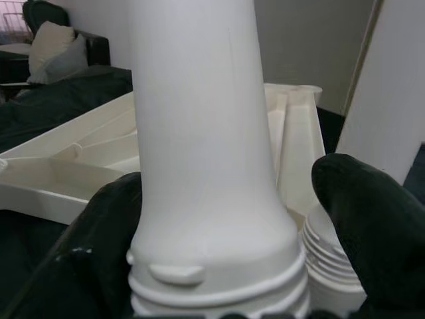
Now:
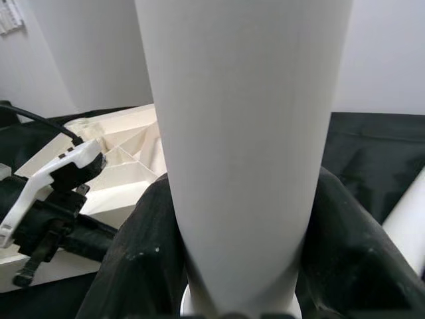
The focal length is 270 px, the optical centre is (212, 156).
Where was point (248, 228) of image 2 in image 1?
out of view
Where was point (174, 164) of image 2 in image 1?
moved
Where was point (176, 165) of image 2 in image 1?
moved
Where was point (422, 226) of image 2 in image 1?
out of view
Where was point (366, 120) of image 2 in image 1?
out of view
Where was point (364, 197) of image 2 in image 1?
out of view
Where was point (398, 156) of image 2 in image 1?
out of view
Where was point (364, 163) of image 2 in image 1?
out of view
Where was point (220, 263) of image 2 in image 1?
out of view
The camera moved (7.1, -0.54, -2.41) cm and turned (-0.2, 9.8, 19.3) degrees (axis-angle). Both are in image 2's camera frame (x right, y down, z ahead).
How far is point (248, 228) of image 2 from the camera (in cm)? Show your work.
Same point in image 1: out of view, so can't triangulate
Estimated depth: about 5.6 cm
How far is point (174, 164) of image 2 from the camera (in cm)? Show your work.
Same point in image 1: it moved, so can't triangulate
Estimated depth: about 5.7 cm
